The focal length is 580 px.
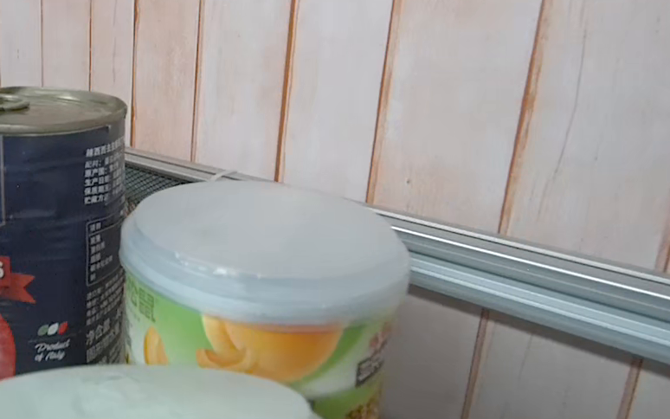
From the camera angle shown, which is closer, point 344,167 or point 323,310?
point 323,310

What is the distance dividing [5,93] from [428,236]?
0.243 metres

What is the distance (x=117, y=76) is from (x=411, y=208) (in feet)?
0.839

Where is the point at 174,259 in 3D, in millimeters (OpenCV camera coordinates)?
(-38, 11, 136)

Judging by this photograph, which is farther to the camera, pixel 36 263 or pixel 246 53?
pixel 246 53

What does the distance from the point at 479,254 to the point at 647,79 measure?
0.348ft

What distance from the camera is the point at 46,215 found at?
0.544ft

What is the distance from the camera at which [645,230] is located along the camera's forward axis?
36.1cm

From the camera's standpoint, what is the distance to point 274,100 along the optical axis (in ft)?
1.380

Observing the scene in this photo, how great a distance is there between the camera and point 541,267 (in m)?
0.343

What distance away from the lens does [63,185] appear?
0.550 feet

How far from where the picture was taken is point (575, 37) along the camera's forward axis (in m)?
0.353

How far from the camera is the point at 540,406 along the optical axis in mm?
397

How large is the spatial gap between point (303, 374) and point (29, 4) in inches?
19.45

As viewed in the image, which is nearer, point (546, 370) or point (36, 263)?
point (36, 263)

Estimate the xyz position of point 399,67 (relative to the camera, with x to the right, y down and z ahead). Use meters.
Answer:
(0.034, -0.081, 0.387)

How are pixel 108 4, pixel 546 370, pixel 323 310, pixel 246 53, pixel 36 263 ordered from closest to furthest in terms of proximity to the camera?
pixel 323 310 < pixel 36 263 < pixel 546 370 < pixel 246 53 < pixel 108 4

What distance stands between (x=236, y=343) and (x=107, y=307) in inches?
3.36

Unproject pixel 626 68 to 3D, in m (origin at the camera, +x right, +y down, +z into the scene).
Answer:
(0.130, -0.065, 0.348)

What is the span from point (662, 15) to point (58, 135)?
0.958 ft

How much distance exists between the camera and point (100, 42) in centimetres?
47.0

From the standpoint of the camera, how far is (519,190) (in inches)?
14.88

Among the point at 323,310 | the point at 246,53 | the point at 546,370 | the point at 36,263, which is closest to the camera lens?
the point at 323,310
